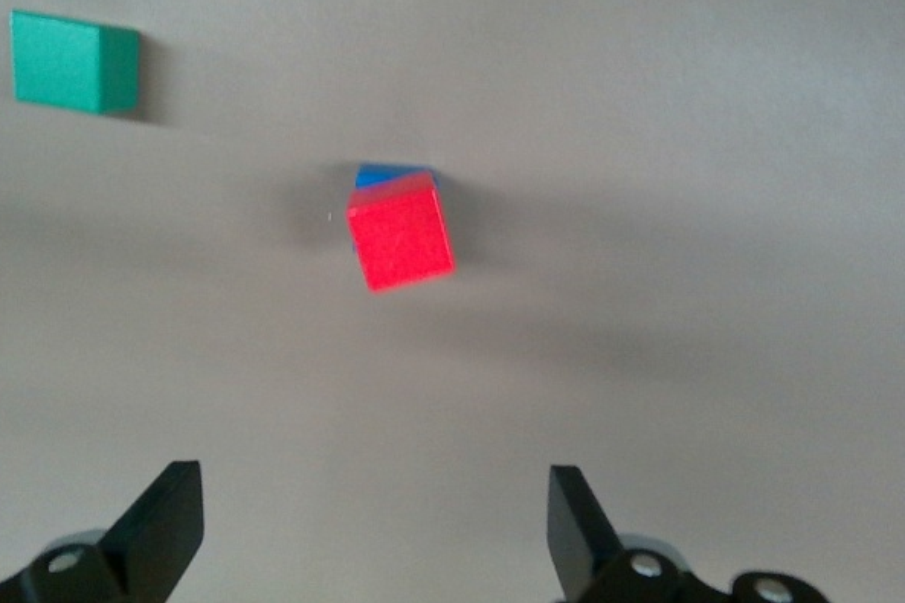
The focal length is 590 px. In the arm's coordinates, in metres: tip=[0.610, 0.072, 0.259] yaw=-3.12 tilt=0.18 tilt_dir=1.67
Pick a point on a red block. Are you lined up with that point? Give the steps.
Red block: at (402, 238)
Where the gripper would land: (393, 283)
Error right in the image ≈ 0.006 m
Error up in the image ≈ 0.026 m
Image right, in the arm's axes = (cos(yaw), sin(yaw)) = (cos(-3.12), sin(-3.12)) = (-1.000, -0.022)
Image up, in the arm's axes = (-sin(yaw), cos(yaw)) = (0.022, -1.000)
Move = error right × image right + error up × image up = 0.006 × (-1.000, -0.022) + 0.026 × (0.022, -1.000) = (-0.005, -0.026) m
Target = tip + move = (0.610, 0.072) + (-0.005, -0.026) = (0.605, 0.046) m
Distance to move = √((-0.005)² + (-0.026)²) = 0.026 m
Lined up (within 0.02 m)? 0.026 ≥ 0.02, so no
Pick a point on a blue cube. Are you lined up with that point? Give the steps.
Blue cube: at (389, 173)
Where the gripper would land: (393, 283)
Error right in the image ≈ -0.002 m
Error up in the image ≈ 0.052 m
Image right, in the arm's axes = (cos(yaw), sin(yaw)) = (cos(-3.12), sin(-3.12)) = (-1.000, -0.022)
Image up, in the arm's axes = (-sin(yaw), cos(yaw)) = (0.022, -1.000)
Move = error right × image right + error up × image up = -0.002 × (-1.000, -0.022) + 0.052 × (0.022, -1.000) = (0.003, -0.052) m
Target = tip + move = (0.610, 0.072) + (0.003, -0.052) = (0.613, 0.020) m
Distance to move = √(0.003² + (-0.052)²) = 0.052 m
Lined up (within 0.02 m)? 0.052 ≥ 0.02, so no
